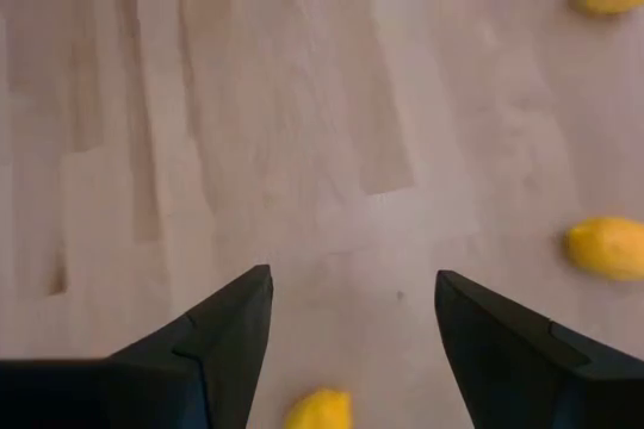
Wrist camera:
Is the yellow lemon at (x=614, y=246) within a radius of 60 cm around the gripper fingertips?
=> yes
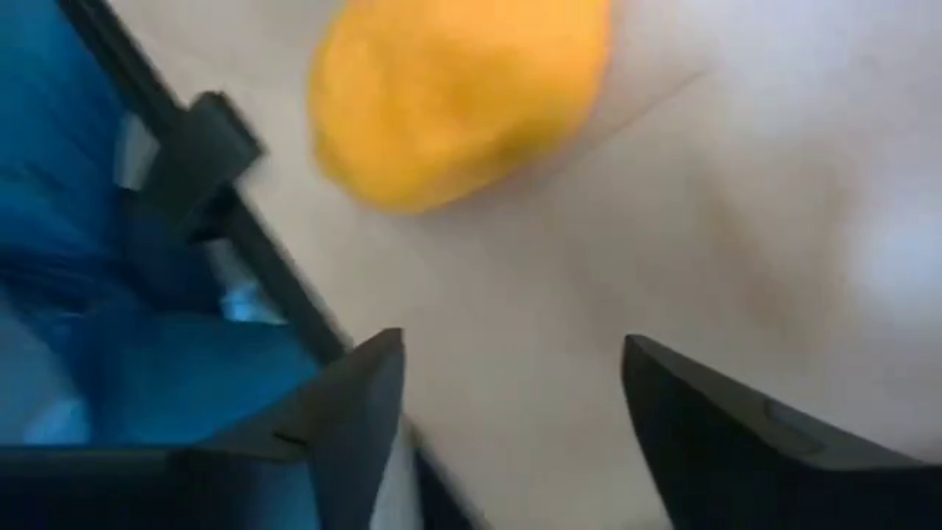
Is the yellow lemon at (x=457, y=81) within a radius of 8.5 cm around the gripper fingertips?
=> yes
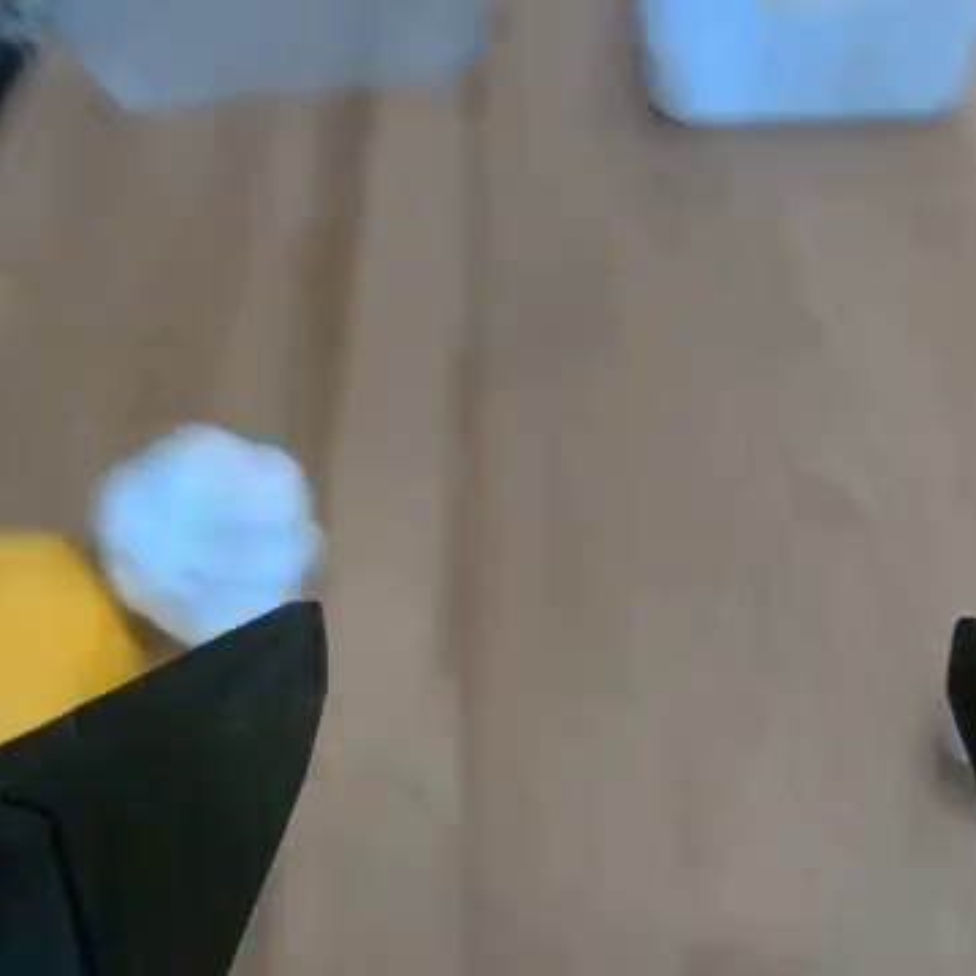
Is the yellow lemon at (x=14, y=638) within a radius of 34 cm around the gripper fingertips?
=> yes
